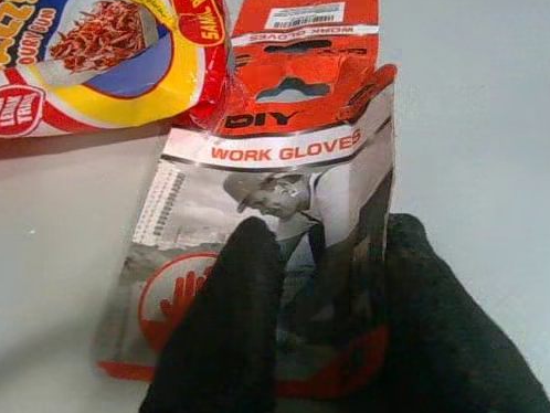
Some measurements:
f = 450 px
### Which is nearer to us in this shot, the point at (x=264, y=162) or the point at (x=365, y=331)?
point at (x=365, y=331)

### The point at (x=334, y=181) is how far from the camera? I need it in mm. Leave out the unit.
118

### Straight-line distance, the point at (x=286, y=39) to the point at (x=365, y=331)? I need it in mm. Leave out the unit.
107

### depth of the point at (x=286, y=39) relative to the point at (x=202, y=235), how much more
I need it in mm. Leave out the unit.
41

